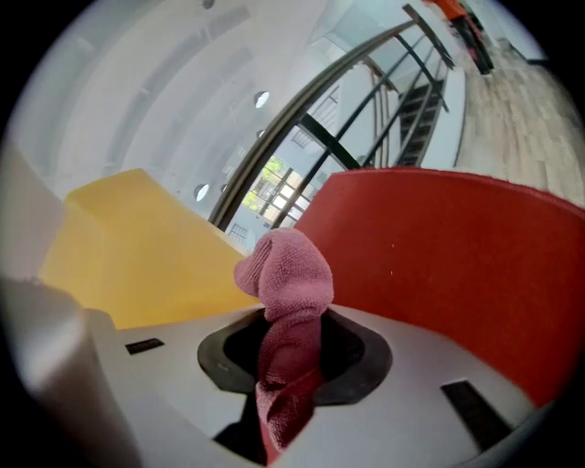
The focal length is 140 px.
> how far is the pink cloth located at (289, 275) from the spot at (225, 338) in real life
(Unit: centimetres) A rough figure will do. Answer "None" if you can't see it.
4 centimetres
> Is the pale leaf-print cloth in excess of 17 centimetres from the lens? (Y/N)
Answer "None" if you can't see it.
None
